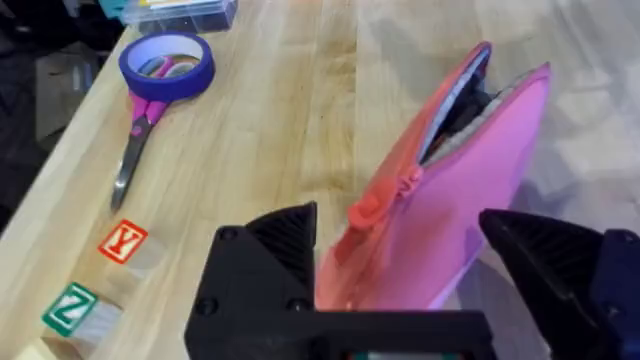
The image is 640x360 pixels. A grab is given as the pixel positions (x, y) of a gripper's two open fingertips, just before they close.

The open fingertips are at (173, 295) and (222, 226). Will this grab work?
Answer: No

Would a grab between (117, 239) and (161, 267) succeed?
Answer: Yes

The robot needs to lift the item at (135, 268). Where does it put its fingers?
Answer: [[100, 275], [178, 232]]

